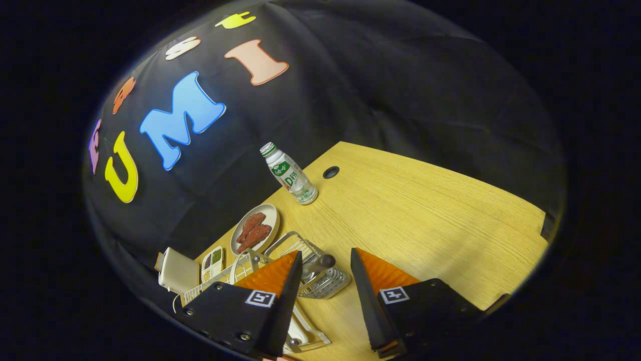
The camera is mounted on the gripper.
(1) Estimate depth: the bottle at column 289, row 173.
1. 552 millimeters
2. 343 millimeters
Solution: 2. 343 millimeters
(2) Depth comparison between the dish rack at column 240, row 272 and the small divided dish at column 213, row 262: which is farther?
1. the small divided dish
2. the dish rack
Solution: 1. the small divided dish
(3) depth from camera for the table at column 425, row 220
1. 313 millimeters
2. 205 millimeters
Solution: 2. 205 millimeters
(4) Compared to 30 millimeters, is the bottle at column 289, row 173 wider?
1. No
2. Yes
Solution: 2. Yes
